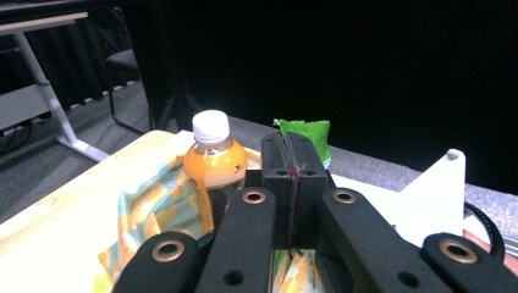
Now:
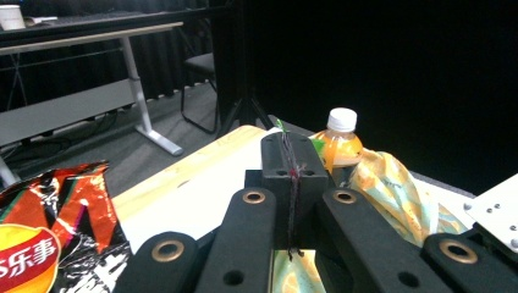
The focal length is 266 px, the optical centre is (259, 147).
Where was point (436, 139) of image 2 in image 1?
[370, 119]
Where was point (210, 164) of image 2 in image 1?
[100, 186]
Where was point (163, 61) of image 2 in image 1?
[83, 60]
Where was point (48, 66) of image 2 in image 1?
out of view
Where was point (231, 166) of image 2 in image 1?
[122, 187]
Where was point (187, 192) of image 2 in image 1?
[55, 232]
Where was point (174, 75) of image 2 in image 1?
[99, 74]
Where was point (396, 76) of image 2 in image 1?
[326, 58]
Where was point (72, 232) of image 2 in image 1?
out of view
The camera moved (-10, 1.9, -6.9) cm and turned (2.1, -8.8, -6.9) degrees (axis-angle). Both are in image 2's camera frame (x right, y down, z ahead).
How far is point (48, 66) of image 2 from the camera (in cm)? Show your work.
Match in image 1: out of view, so can't triangulate
Depth ≈ 159.6 cm
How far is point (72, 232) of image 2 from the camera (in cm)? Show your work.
Match in image 1: out of view, so can't triangulate
Depth ≈ 19.4 cm
